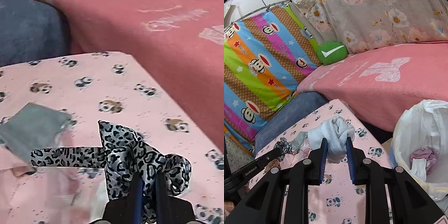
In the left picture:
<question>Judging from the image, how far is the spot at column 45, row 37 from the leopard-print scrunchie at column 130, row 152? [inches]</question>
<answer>Close to 23.9 inches.</answer>
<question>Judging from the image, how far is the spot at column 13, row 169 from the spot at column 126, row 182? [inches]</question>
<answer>Close to 6.4 inches.</answer>
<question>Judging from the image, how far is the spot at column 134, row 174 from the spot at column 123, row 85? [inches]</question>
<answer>Close to 11.5 inches.</answer>
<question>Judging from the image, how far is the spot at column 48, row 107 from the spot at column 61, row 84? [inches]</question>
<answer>Close to 2.3 inches.</answer>
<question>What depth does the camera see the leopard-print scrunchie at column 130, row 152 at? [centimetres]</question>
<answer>13.7 centimetres from the camera.</answer>
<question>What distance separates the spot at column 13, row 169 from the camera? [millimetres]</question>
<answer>Approximately 245 millimetres.</answer>
